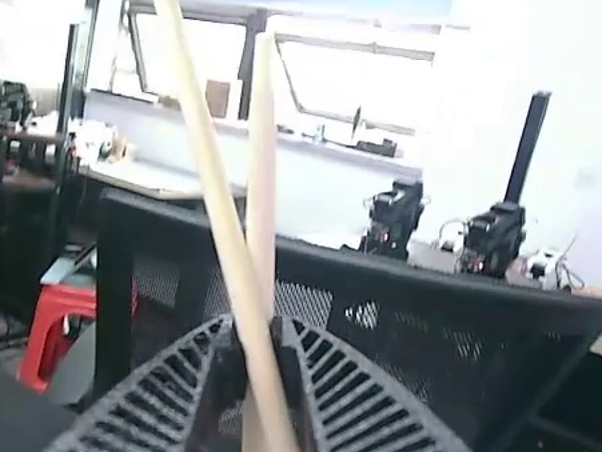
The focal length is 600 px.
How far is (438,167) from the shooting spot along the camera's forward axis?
2.265 meters

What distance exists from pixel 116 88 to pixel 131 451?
308.2cm

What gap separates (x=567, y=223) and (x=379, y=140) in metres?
0.816

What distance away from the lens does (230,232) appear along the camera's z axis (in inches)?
5.16

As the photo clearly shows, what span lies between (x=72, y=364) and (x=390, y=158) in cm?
185.1

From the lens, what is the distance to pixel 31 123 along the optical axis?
2196 mm

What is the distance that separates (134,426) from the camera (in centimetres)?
9.3

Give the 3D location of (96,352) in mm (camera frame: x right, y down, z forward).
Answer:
(-206, 128, 611)

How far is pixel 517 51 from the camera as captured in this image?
2.136 metres

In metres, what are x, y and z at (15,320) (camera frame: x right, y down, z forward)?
(-1.082, 0.359, 2.295)

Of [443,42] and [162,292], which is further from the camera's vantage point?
[443,42]

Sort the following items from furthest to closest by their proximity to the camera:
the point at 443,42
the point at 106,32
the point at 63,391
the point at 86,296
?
the point at 106,32
the point at 443,42
the point at 86,296
the point at 63,391

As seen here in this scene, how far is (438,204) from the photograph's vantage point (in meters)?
2.254

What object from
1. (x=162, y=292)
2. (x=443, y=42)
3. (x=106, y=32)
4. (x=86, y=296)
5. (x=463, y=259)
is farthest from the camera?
(x=106, y=32)

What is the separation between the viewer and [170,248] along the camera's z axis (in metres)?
0.520

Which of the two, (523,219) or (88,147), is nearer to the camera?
(523,219)

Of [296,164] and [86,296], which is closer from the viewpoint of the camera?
[86,296]

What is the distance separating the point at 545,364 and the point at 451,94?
184.3 cm

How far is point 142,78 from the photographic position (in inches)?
112.12

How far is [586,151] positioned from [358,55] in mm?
998

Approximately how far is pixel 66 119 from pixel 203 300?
2.060 metres

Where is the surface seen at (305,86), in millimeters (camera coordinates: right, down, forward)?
(18, -619, 2669)

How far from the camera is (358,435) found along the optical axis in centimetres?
9.2
